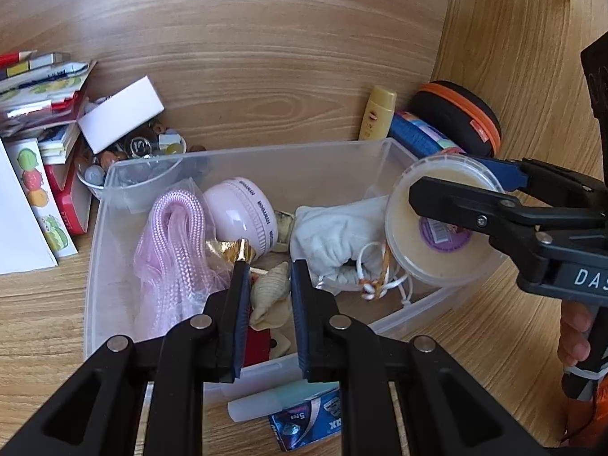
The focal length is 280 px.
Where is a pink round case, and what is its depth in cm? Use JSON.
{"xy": [243, 215], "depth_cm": 17.5}
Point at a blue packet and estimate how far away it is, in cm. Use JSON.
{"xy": [308, 422], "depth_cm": 11.8}
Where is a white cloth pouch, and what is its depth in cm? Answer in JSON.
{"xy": [331, 228], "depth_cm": 17.8}
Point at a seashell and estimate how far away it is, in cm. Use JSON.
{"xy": [272, 291], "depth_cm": 12.0}
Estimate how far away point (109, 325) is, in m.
0.10
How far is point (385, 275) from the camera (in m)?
0.14
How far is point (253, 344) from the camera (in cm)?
13.4
